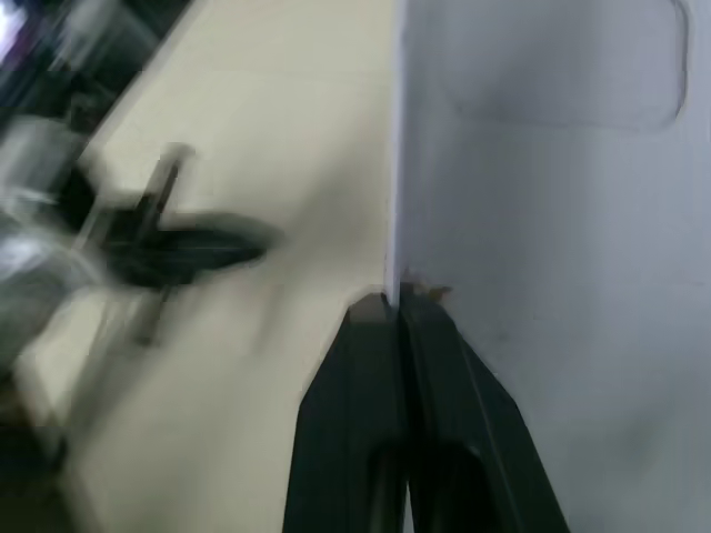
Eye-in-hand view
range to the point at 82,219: 10 in
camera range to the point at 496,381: 3 in
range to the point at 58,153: 10 in
